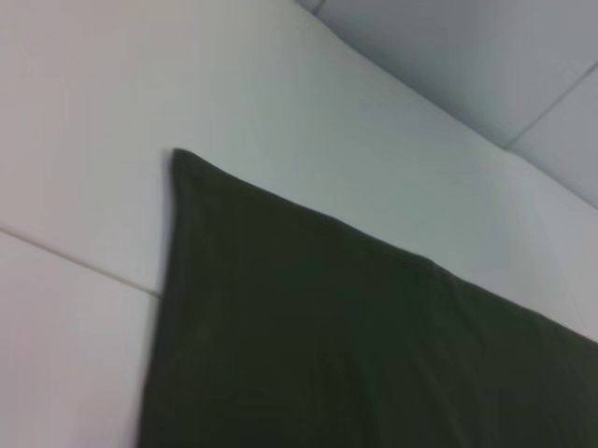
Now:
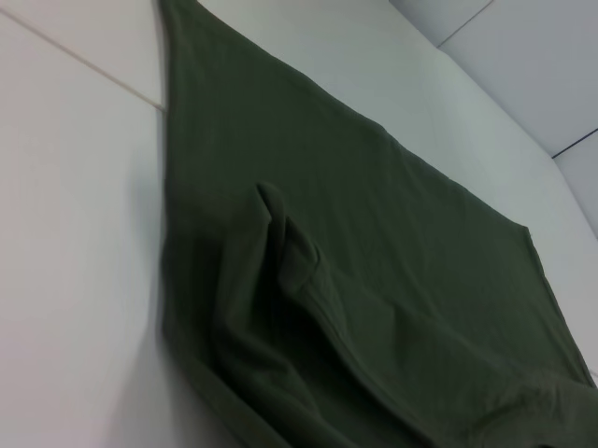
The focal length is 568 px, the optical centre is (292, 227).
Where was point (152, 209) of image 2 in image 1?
[126, 424]
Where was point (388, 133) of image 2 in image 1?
[437, 264]
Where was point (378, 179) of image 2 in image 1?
[424, 325]
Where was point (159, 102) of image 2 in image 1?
[154, 287]
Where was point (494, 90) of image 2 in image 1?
[576, 184]
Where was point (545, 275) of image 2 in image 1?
out of view
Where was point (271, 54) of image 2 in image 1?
[295, 202]
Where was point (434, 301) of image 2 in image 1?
out of view
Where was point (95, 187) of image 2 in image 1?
[58, 410]
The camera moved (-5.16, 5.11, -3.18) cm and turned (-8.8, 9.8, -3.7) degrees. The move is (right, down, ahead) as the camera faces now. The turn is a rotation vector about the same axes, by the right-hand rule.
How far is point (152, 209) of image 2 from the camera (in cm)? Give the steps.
Same point in image 1: (126, 424)
Lens distortion: small
Corrected for the turn = (126, 424) rotated by (8.8, -9.8, 3.7) degrees = (13, 326)
Parallax in x = 13 - 152 = -139 px
Pixels from centre = 13 - 292 = -279 px
Depth = (focal length * move right - pixels from centre * move ahead) / parallax = (568 * (-5.16) - (-279) * (-3.18)) / (-139) = (-2930.88 - 887.22) / (-139) = -3818.1 / (-139) = 27.5 cm
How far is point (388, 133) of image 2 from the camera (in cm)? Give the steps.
Same point in image 1: (437, 264)
Lens distortion: small
Corrected for the turn = (437, 264) rotated by (8.8, -9.8, 3.7) degrees = (337, 183)
Parallax in x = 337 - 388 = -51 px
Pixels from centre = 337 - 292 = 45 px
Depth = (focal length * move right - pixels from centre * move ahead) / parallax = (568 * (-5.16) - 45 * (-3.18)) / (-51) = (-2930.88 - (-143.1)) / (-51) = -2787.78 / (-51) = 54.7 cm
